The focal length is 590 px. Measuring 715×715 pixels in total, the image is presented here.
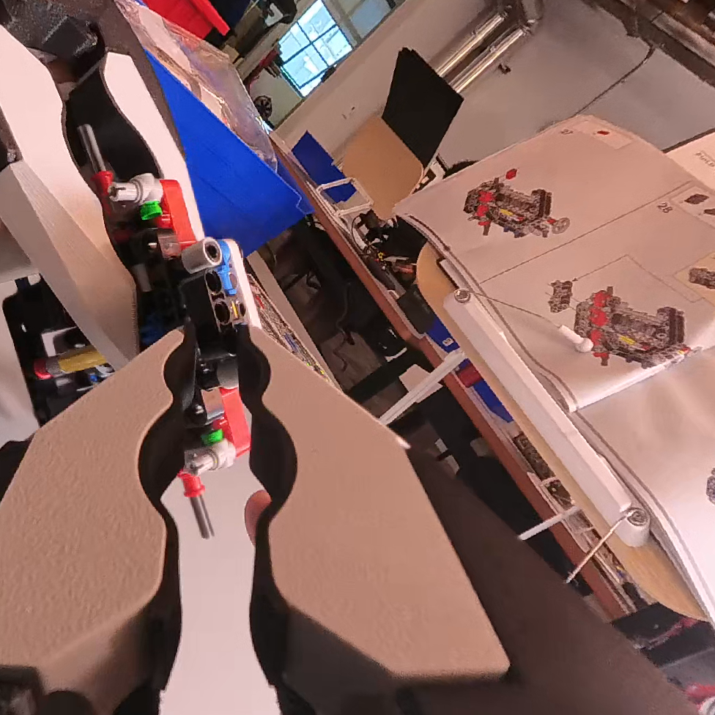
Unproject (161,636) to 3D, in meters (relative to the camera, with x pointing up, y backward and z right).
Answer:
(-0.034, -0.067, -0.025)

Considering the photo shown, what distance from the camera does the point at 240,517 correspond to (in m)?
0.330

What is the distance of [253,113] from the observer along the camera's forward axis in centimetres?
64.6

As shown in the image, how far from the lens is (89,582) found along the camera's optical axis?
65mm

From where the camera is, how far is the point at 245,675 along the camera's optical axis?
0.250 metres

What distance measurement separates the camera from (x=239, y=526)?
325mm

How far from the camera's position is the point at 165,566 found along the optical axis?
0.070 m

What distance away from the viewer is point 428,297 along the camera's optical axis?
0.520 meters

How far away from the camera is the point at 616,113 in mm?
5004

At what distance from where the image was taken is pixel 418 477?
9.3cm

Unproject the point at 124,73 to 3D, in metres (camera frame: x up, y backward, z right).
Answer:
(0.095, -0.190, -0.080)
